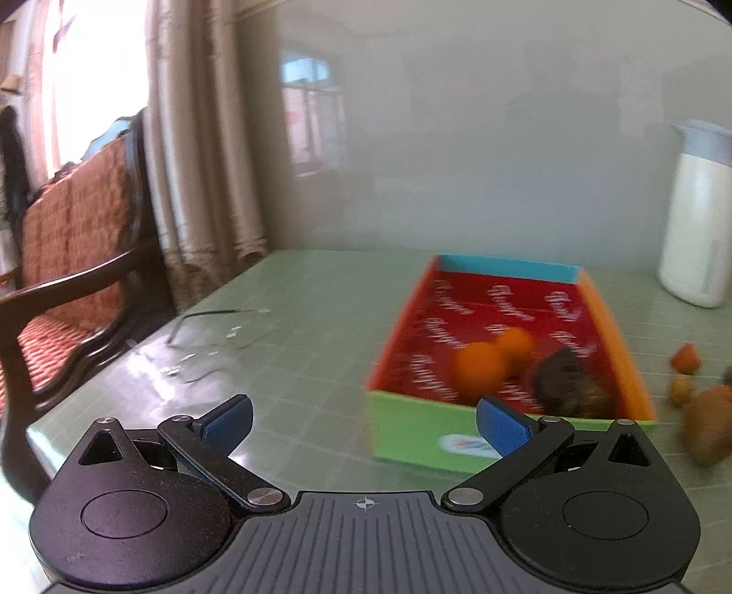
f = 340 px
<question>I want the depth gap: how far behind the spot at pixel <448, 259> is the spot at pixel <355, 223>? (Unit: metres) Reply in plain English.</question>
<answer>Subtracting the depth of the spot at pixel <448, 259> from that of the spot at pixel <355, 223> gives 0.24 meters.</answer>
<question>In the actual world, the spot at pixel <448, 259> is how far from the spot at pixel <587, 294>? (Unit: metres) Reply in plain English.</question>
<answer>The spot at pixel <448, 259> and the spot at pixel <587, 294> are 0.16 meters apart.</answer>
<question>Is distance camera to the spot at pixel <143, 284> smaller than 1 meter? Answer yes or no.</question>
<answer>yes</answer>
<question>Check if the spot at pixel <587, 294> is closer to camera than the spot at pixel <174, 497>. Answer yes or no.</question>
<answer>no</answer>
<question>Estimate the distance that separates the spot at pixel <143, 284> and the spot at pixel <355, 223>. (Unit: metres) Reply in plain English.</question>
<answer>The straight-line distance between the spot at pixel <143, 284> and the spot at pixel <355, 223> is 0.49 meters.</answer>
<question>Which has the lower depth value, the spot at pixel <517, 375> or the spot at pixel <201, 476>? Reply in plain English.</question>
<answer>Depth-wise, of the spot at pixel <517, 375> and the spot at pixel <201, 476>, the nearer is the spot at pixel <201, 476>.</answer>
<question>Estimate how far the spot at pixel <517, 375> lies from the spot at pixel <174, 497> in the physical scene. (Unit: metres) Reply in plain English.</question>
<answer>The actual distance between the spot at pixel <174, 497> and the spot at pixel <517, 375> is close to 0.27 meters.</answer>
